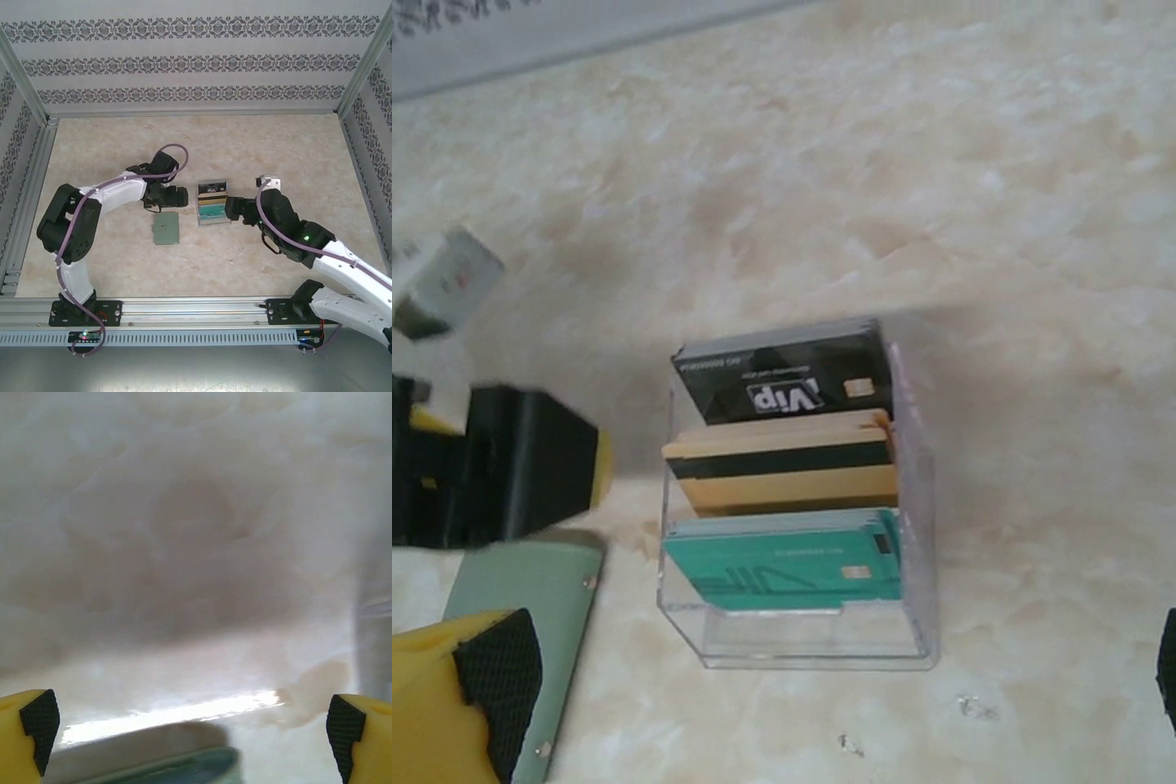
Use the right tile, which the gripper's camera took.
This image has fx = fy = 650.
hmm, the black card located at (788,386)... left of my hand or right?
left
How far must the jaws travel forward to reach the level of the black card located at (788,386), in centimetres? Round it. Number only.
17
